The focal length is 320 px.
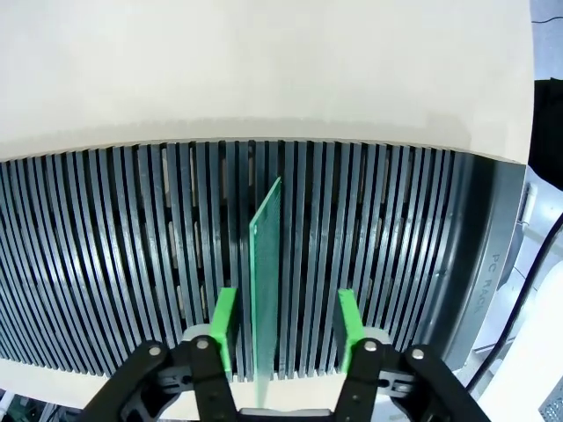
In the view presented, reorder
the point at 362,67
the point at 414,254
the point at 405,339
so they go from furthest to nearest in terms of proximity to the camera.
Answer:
1. the point at 405,339
2. the point at 414,254
3. the point at 362,67

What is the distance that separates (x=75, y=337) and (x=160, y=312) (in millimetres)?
80

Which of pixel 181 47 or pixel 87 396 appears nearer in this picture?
pixel 181 47

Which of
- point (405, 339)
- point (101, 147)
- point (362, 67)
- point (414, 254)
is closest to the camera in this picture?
point (101, 147)

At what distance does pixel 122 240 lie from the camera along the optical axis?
0.577 feet

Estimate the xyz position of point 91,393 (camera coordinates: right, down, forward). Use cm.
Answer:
(-18.9, 17.4, 23.9)

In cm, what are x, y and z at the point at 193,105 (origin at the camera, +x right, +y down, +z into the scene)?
(-5.2, -6.7, 17.2)

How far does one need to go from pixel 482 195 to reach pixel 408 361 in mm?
137

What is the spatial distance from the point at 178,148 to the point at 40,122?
0.351 ft

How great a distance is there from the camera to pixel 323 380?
0.849 feet

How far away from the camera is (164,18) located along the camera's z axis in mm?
150

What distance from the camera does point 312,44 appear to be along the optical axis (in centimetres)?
16.8

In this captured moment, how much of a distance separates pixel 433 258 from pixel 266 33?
18.5 centimetres

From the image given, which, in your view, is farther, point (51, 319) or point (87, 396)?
point (87, 396)

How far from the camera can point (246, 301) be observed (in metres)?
0.20

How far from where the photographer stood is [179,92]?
16.8 centimetres

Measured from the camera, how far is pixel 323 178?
0.584 ft

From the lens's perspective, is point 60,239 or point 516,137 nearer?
point 60,239

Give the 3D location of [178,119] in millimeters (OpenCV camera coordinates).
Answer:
(-61, -59, 174)

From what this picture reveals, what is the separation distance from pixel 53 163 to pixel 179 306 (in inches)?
4.86

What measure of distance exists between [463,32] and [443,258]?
0.17m

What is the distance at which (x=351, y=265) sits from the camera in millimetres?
201

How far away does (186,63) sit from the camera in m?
0.16
